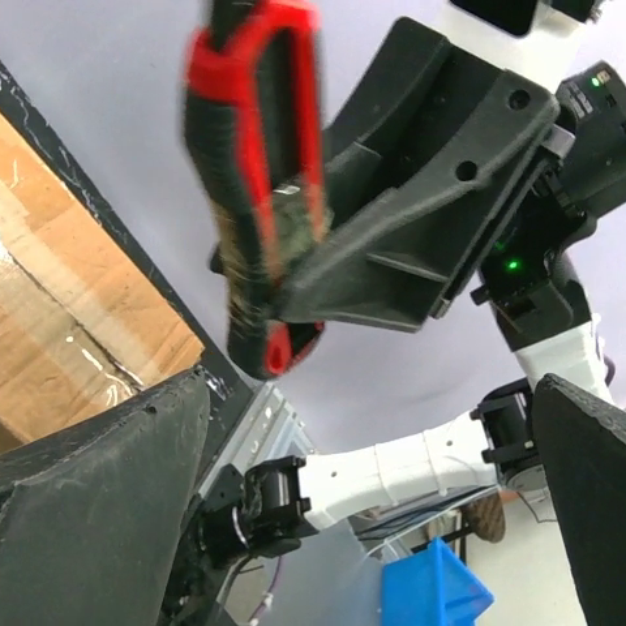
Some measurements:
> Which way is the box near (x=8, y=329) from the gripper, left or right?
left
> How far into the scene is the box near (x=8, y=329), counting from the camera?
29.7 centimeters
